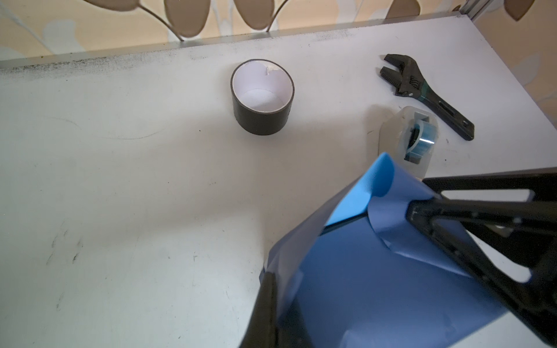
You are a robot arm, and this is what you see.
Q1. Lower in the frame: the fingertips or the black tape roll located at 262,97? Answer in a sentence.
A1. In the frame, the fingertips appear lower than the black tape roll located at 262,97.

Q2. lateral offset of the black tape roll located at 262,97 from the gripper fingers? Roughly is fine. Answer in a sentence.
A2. The horizontal offset in the image from the tool tip to the black tape roll located at 262,97 is 2 cm to the left.

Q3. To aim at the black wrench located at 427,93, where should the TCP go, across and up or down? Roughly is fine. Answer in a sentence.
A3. The alignment correction needed for the black wrench located at 427,93 in the gripper's own frame is 27 cm to the right and 5 cm up.

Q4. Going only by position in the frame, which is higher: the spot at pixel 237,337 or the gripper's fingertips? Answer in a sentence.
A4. The gripper's fingertips are higher in the frame.

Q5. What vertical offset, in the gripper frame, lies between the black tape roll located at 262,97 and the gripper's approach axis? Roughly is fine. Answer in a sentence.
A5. From the hand camera's perspective, the black tape roll located at 262,97 is offset from the gripper centerline by 5 cm up.

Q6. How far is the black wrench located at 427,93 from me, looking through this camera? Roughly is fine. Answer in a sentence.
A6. The distance between the lens and the black wrench located at 427,93 is 34 cm.

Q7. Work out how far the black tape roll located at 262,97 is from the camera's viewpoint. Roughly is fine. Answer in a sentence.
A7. The depth of the black tape roll located at 262,97 is 30 cm.

